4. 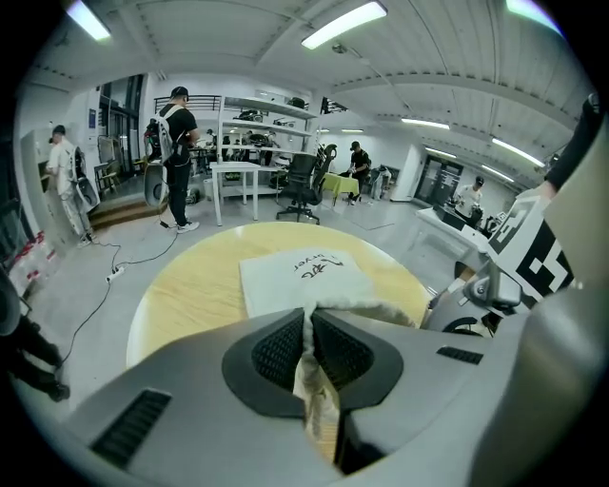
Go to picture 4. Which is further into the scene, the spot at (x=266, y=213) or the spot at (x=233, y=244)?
the spot at (x=266, y=213)
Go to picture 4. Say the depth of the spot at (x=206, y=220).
1.90 metres
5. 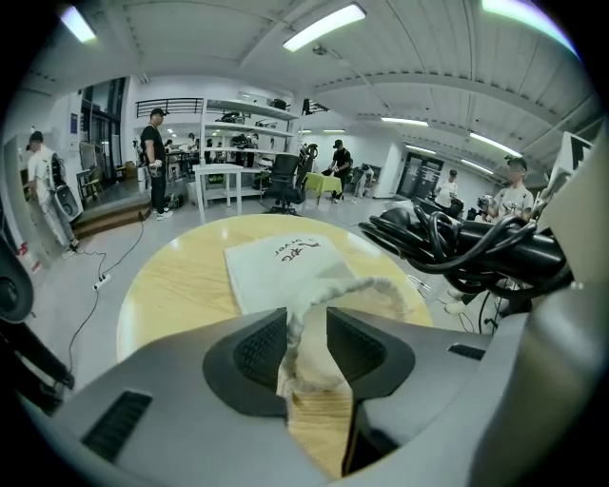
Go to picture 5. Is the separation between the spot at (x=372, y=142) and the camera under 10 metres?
yes
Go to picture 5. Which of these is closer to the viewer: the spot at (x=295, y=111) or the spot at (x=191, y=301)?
the spot at (x=191, y=301)
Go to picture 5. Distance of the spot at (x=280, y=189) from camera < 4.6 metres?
yes
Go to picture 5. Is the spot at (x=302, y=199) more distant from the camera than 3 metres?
no
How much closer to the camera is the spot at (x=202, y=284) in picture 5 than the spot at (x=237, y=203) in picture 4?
2.37 metres
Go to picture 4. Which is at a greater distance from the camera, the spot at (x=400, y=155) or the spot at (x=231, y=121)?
the spot at (x=400, y=155)
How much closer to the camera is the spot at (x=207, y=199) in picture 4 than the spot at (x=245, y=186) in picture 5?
0.68 metres
